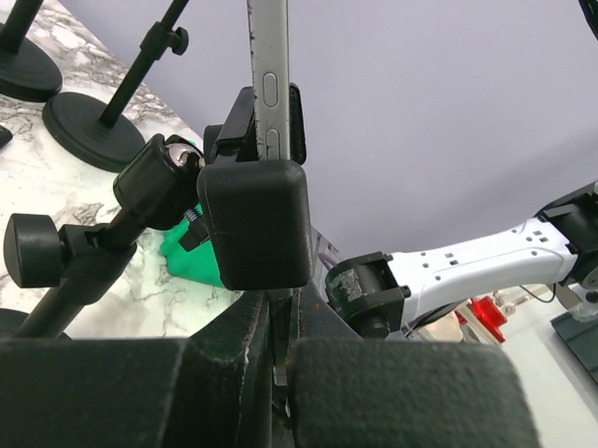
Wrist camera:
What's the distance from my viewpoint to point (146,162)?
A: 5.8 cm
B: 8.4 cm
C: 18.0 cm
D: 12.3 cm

C

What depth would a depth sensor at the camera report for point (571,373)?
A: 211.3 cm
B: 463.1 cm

A

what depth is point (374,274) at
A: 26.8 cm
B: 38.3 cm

B

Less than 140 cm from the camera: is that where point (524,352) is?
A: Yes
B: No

B

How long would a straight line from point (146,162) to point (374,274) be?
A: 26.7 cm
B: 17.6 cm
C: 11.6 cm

A

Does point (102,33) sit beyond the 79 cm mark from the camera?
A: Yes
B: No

B

